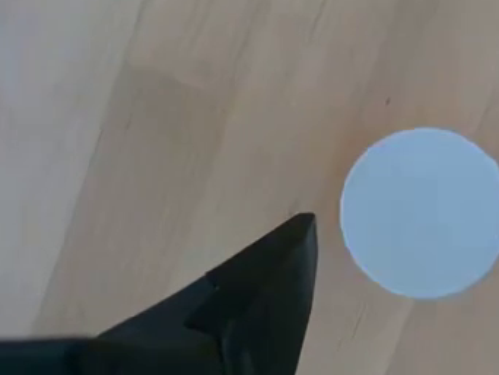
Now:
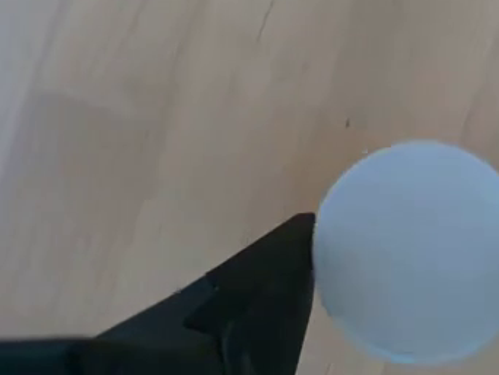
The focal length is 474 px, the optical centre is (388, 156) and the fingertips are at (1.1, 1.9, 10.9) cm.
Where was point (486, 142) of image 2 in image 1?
out of view
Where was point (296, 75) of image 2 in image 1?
[343, 65]
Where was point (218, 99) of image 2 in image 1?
[277, 84]
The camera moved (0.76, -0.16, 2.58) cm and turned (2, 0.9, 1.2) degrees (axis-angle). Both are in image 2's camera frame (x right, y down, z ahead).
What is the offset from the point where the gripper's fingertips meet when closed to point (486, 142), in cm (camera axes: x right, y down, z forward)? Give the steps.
Same point in image 1: out of view, so can't triangulate
Depth by eye ≈ 14.6 cm
Right of the camera = (x - centre x) × depth / focal length = (486 - 388) × 14.6 / 474 = 3.0 cm
Down from the camera = (y - centre y) × depth / focal length = (142 - 156) × 14.6 / 474 = -0.4 cm
Offset = (right, down, depth) - fingertips = (3.0, -0.4, 14.6) - (1.1, 1.9, 10.9) = (1.9, -2.3, 3.7) cm
Between the fingers? no
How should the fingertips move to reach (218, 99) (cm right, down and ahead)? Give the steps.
Same point in image 1: (277, 84)
Lens distortion: small
With the camera's turn undone = (277, 84) rotated by (-2, -0.9, -1.2) degrees = (268, 103)
Disparity in x = 268 - 218 = 50 px
Pixels from centre = 268 - 388 = -120 px
Depth = (focal length × move right - pixels from centre × move ahead) / disparity = (474 × 0.76 - (-120) × 2.58) / 50 = (360.24 - (-309.6)) / 50 = 669.84 / 50 = 13.4 cm
Right of the camera = (x - centre x) × depth / focal length = (218 - 388) × 13.4 / 474 = -4.8 cm
Down from the camera = (y - centre y) × depth / focal length = (99 - 156) × 13.4 / 474 = -1.6 cm
Offset = (right, down, depth) - fingertips = (-4.8, -1.6, 13.4) - (1.1, 1.9, 10.9) = (-5.9, -3.5, 2.5) cm
Between the fingers? no
